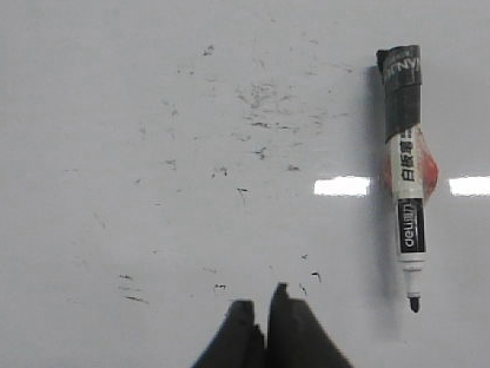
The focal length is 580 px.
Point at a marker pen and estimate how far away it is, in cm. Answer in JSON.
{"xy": [401, 61], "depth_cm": 30.2}
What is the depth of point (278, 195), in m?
0.326
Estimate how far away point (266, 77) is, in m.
0.328
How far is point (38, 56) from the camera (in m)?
0.333
